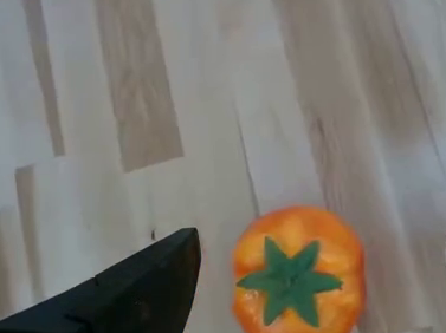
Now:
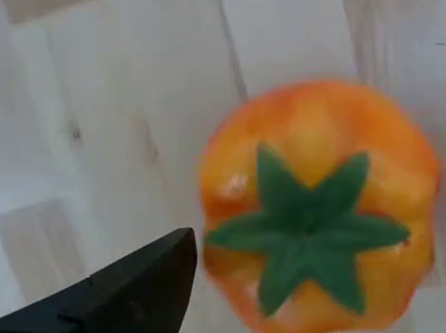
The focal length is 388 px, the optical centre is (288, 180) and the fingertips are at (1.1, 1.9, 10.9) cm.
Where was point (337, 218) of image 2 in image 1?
[304, 273]
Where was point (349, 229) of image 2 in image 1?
[310, 280]
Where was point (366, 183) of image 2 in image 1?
[318, 255]
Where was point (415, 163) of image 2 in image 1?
[346, 246]
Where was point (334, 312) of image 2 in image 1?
[304, 329]
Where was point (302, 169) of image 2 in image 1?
[286, 248]
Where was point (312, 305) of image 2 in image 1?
[291, 325]
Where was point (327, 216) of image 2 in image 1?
[299, 272]
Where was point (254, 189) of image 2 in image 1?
[262, 259]
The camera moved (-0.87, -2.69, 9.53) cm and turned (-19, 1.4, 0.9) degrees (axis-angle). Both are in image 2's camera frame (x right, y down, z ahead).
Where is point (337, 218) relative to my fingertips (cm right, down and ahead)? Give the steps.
Match in image 1: (304, 273)
Lens distortion: small
Corrected for the turn = (304, 273) rotated by (19, -1.4, -0.9) degrees = (295, 142)
Parallax in y = 142 − 218 = -76 px
Pixels from centre = 142 − 180 = -38 px
Depth = (focal length × move down − pixels from centre × move ahead) / parallax = (388 × (-2.69) − (-38) × 9.53) / (-76) = (-1043.72 − (-362.14)) / (-76) = -681.58 / (-76) = 9.0 cm
Right of the camera = (x − centre x) × depth / focal length = (337 − 288) × 9.0 / 388 = 1.1 cm
Down from the camera = (y − centre y) × depth / focal length = (218 − 180) × 9.0 / 388 = 0.9 cm
From the fingertips = (right, down, depth) − fingertips = (1.1, 0.9, 9.0) − (1.1, 1.9, 10.9) = (0.0, -1.0, -1.9) cm
Is that point where the fingertips would close? maybe
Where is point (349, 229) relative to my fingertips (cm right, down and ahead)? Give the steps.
Match in image 1: (310, 280)
Lens distortion: small
Corrected for the turn = (310, 280) rotated by (19, -1.4, -0.9) degrees = (300, 149)
Parallax in y = 149 − 229 = -80 px
Pixels from centre = 149 − 180 = -31 px
Depth = (focal length × move down − pixels from centre × move ahead) / parallax = (388 × (-2.69) − (-31) × 9.53) / (-80) = (-1043.72 − (-295.43)) / (-80) = -748.29 / (-80) = 9.4 cm
Right of the camera = (x − centre x) × depth / focal length = (349 − 288) × 9.4 / 388 = 1.5 cm
Down from the camera = (y − centre y) × depth / focal length = (229 − 180) × 9.4 / 388 = 1.2 cm
From the fingertips = (right, down, depth) − fingertips = (1.5, 1.2, 9.4) − (1.1, 1.9, 10.9) = (0.4, -0.7, -1.5) cm
Is that point where the fingertips would close? maybe
